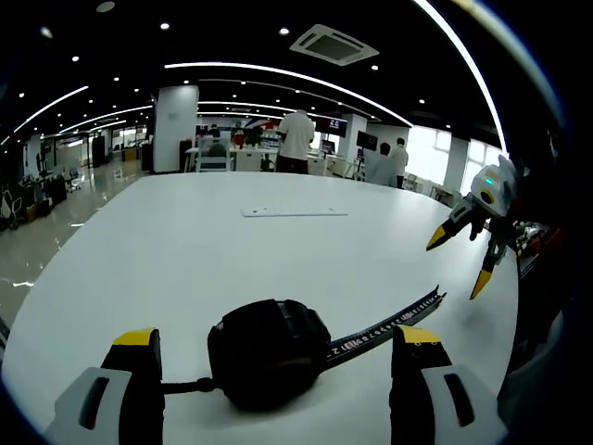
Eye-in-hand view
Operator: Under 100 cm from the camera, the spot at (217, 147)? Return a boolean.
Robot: false
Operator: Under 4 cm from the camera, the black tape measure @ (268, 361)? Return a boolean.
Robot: false
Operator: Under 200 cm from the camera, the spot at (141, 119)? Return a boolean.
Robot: false
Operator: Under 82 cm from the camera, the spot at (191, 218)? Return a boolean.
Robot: true
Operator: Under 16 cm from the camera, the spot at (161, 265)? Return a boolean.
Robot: false
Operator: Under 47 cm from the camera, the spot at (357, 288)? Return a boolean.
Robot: true
